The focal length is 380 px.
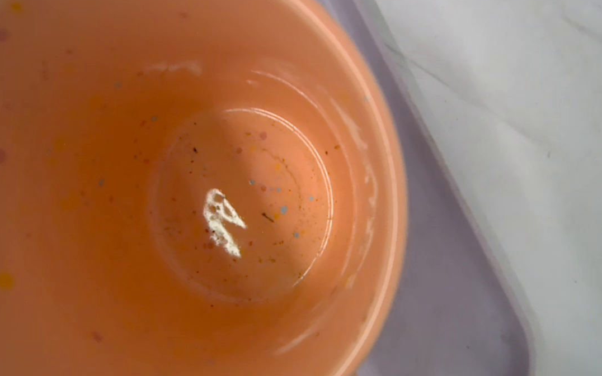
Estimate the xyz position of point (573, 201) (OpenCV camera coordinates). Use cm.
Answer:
(12.2, 0.6, 15.7)

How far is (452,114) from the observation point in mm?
162

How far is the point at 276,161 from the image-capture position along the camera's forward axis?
0.14 metres

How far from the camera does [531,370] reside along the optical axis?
0.483 ft

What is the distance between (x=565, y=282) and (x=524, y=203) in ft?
0.13

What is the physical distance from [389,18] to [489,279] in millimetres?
113

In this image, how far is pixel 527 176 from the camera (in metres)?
0.16

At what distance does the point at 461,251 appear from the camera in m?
0.15

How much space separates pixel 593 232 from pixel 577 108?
2.06 inches

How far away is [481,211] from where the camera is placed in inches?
6.25

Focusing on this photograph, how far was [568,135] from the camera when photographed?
0.522 feet

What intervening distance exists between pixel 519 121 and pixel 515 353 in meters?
0.10

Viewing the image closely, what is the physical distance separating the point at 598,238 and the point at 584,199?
0.058 ft

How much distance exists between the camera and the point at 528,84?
0.16 m

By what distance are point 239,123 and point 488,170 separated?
0.350ft

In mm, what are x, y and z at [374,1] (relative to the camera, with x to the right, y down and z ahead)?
(32, -72, 166)

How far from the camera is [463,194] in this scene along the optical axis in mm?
160

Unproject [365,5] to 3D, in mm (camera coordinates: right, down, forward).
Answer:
(28, -71, 165)
